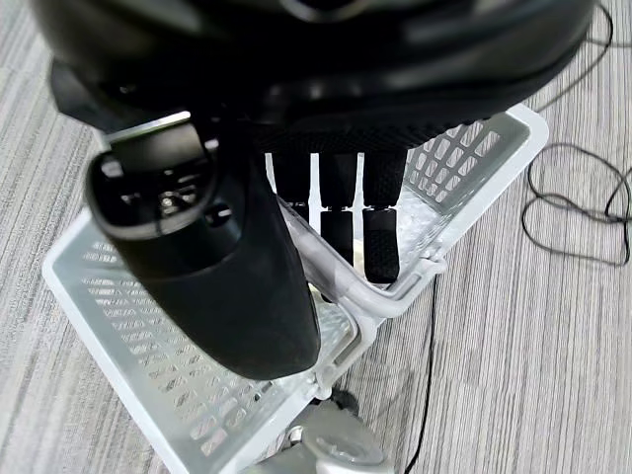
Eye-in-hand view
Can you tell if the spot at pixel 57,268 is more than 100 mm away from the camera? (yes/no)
yes
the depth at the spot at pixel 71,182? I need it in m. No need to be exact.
Approximately 0.68 m.
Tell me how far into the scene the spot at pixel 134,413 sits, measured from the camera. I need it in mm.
About 252 mm.
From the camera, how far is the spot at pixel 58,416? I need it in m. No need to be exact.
Around 0.58 m.
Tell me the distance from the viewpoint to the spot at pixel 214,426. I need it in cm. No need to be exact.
The camera is 26 cm from the spot at pixel 214,426.
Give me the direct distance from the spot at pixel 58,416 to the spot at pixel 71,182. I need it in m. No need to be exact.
0.49 m
